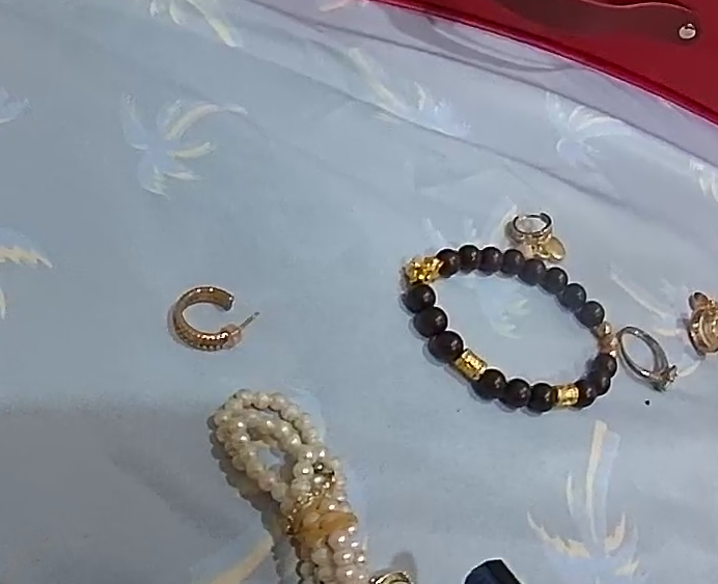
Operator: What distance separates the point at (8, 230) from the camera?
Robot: Approx. 6.4 in.
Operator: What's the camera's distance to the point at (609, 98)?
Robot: Approx. 11.8 in.
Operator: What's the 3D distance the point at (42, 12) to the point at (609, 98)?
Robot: Approx. 10.5 in.
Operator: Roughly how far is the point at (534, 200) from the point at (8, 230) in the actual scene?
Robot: Approx. 6.9 in.
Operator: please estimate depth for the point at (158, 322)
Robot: Approx. 6.2 in.
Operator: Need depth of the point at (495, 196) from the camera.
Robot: Approx. 8.8 in.
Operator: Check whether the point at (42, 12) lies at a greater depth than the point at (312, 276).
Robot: Yes.
